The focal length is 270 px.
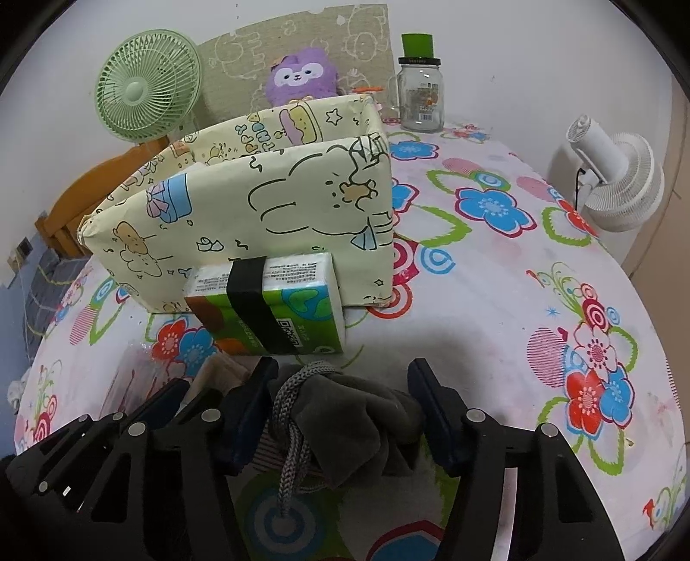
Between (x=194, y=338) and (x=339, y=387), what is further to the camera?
(x=194, y=338)

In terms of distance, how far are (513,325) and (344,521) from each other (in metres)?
0.14

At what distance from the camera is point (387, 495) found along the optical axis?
0.09 m

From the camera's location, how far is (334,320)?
0.387 ft

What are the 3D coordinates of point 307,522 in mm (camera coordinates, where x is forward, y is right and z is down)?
(84, -15, 99)

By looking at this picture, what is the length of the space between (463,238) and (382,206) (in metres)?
0.12

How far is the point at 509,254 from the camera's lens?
6.64 inches

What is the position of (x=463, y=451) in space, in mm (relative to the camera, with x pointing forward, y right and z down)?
(62, 35, 45)

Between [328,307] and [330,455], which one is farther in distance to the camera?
[328,307]

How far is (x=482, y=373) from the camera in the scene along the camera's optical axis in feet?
0.39

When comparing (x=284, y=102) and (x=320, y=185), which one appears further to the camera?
(x=284, y=102)

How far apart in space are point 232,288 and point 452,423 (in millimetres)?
100

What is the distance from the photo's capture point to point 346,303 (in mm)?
148

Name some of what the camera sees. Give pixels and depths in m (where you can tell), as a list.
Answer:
- cartoon-print fabric box (259,207): 0.101 m
- glass jar (421,95)
- purple plush (302,76): 0.344 m
- green fan (145,89)

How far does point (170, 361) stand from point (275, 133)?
20.4 cm

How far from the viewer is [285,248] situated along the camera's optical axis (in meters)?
0.12

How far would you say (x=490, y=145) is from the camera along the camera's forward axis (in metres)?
0.33

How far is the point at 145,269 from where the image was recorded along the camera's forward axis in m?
0.13
